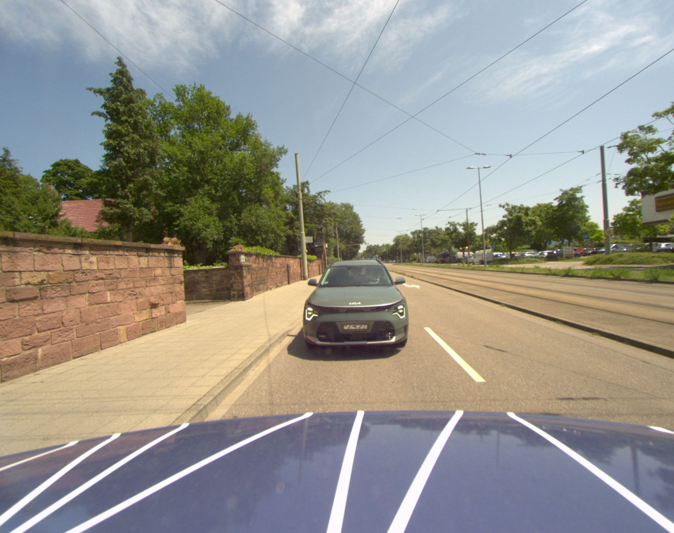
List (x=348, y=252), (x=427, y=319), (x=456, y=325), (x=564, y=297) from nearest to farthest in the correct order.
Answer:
(x=456, y=325), (x=427, y=319), (x=564, y=297), (x=348, y=252)

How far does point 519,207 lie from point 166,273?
45.8 m

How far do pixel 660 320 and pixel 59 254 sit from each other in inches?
453

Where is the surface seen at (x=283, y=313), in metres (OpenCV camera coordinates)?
(-1.68, 1.54, 9.68)

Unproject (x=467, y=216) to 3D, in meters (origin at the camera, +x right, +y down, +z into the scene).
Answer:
(27.17, -10.17, 57.59)

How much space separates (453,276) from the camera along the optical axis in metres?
22.3

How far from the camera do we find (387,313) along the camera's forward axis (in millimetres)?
4493

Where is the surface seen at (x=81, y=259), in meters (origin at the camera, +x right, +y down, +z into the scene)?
(-4.23, -0.11, 5.29)

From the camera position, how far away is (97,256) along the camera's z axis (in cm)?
559

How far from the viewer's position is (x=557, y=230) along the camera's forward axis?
125 ft

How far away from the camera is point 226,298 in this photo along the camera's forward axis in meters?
12.9

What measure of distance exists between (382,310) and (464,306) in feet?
20.8

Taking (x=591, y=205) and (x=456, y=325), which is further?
(x=591, y=205)

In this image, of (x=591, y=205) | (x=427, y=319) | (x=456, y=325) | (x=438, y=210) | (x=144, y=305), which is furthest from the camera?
(x=591, y=205)

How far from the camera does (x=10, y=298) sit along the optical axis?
168 inches

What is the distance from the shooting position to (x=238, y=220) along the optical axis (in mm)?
31285

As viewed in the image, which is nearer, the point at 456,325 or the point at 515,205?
the point at 456,325

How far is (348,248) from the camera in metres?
75.5

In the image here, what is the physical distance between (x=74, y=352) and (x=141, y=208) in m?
11.3

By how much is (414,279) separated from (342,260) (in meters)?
48.2

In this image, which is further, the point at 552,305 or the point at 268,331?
the point at 552,305

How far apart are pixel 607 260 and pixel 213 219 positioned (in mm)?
33985

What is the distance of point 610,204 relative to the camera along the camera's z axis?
2362 centimetres
